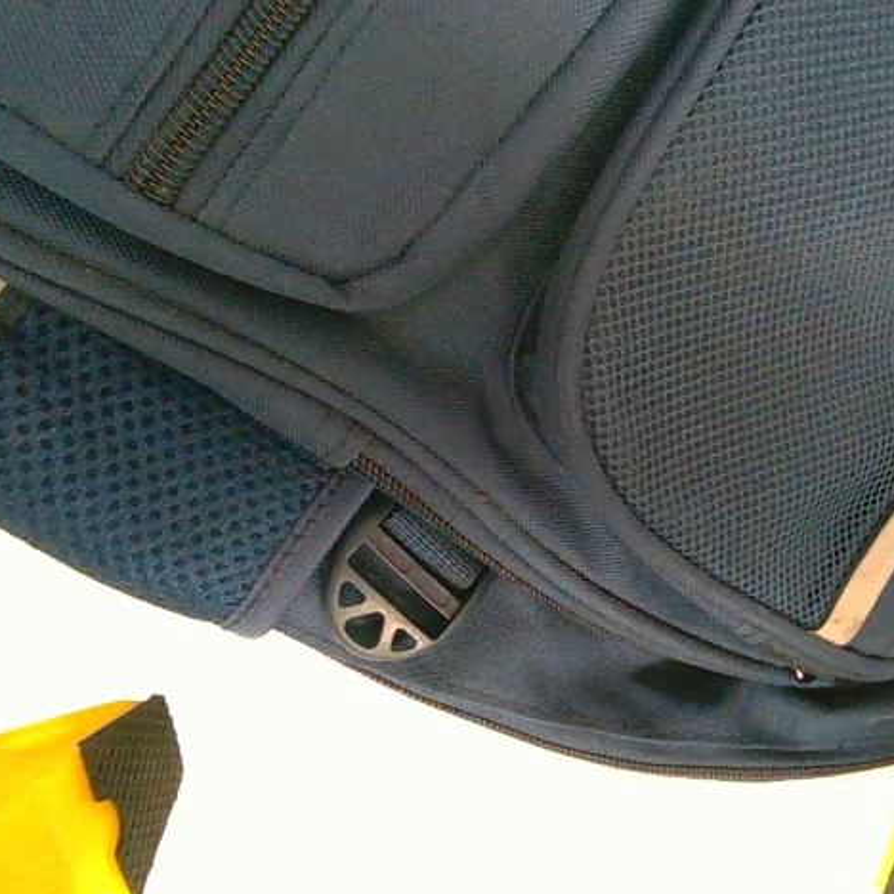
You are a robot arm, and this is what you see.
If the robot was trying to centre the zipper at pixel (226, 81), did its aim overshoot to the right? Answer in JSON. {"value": "yes"}
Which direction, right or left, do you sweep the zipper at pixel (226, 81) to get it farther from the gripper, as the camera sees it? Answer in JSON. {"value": "left"}
